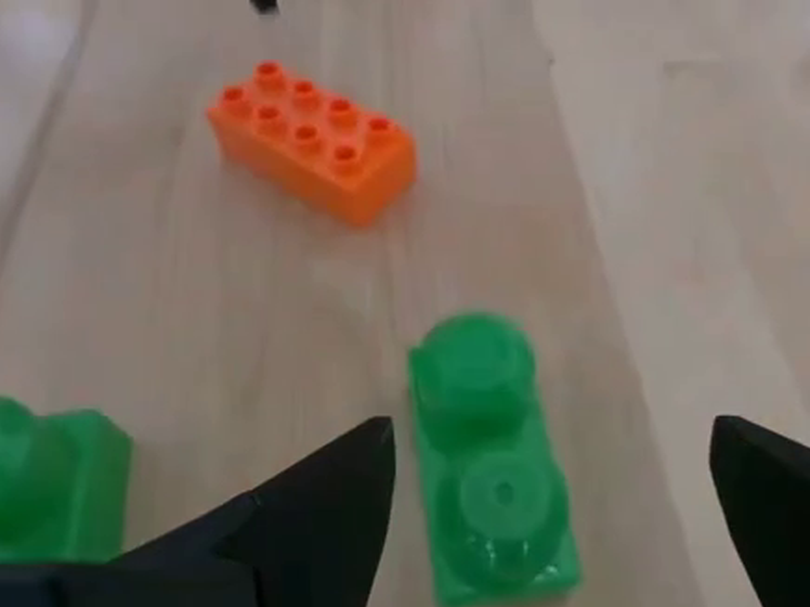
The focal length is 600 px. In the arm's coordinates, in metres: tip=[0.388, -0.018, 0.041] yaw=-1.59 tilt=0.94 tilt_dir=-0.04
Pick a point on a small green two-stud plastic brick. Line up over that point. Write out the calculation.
Small green two-stud plastic brick: pixel (487, 464)
Where the gripper would land: (543, 464)
Error right in the image ≈ -0.011 m
Error up in the image ≈ -0.001 m
Image right, in the arm's axes = (cos(yaw), sin(yaw)) = (cos(-1.59), sin(-1.59)) = (-0.019, -1.000)
Image up, in the arm's axes = (-sin(yaw), cos(yaw)) = (1.000, -0.019)
Move = error right · image right + error up · image up = -0.011 · (-0.019, -1.000) + (-0.001) · (1.000, -0.019) = (-0.001, 0.011) m
Goal = tip + move = (0.388, -0.018) + (-0.001, 0.011) = (0.387, -0.007) m
Distance to move = √((-0.001)² + 0.011²) = 0.011 m
Lined up to begin with (within 0.02 m)? 0.011 < 0.02, so yes
